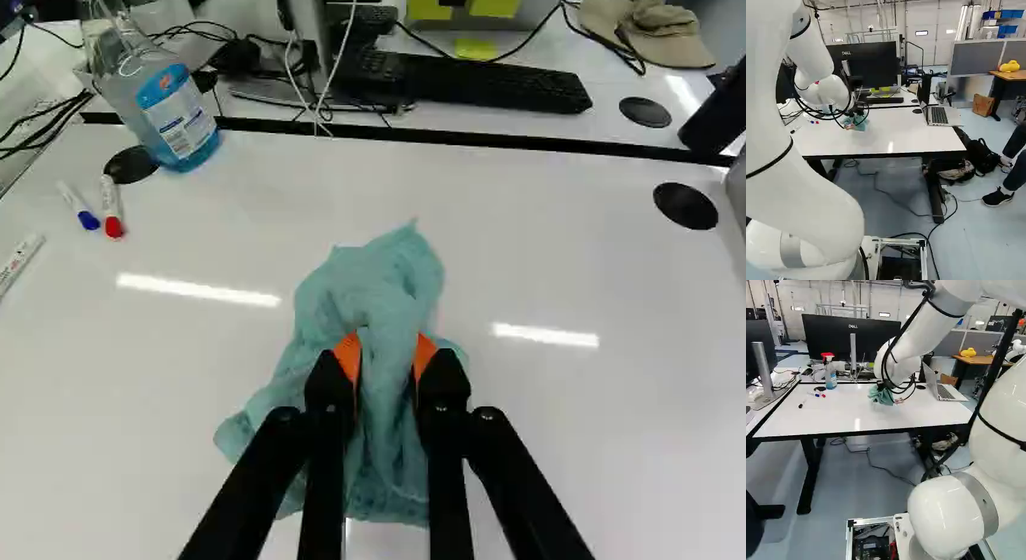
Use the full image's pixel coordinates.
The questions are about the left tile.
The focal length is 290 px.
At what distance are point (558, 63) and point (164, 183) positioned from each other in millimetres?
750

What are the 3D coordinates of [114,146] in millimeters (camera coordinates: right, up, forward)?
(-428, 222, 494)

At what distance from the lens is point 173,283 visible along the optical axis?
353 millimetres

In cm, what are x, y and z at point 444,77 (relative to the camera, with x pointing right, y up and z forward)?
(12.2, 34.6, 49.9)

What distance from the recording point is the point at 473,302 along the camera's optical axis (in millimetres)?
324

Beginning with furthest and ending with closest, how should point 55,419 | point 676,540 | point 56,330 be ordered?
point 56,330, point 55,419, point 676,540

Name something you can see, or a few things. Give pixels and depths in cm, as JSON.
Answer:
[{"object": "towel", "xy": [378, 282], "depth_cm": 15.4}]

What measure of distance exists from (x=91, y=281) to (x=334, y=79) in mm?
461

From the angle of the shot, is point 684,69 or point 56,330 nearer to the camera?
point 56,330

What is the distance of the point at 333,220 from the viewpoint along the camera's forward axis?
0.393 metres

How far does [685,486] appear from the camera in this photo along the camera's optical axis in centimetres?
22.4

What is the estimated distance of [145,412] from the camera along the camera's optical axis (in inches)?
10.93

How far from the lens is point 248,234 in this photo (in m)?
0.388

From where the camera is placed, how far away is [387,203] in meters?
0.405

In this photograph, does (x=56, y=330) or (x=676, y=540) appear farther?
(x=56, y=330)

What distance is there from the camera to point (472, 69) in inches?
20.12

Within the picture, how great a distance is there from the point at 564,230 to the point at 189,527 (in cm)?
50.2

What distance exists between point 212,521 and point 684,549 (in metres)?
0.356
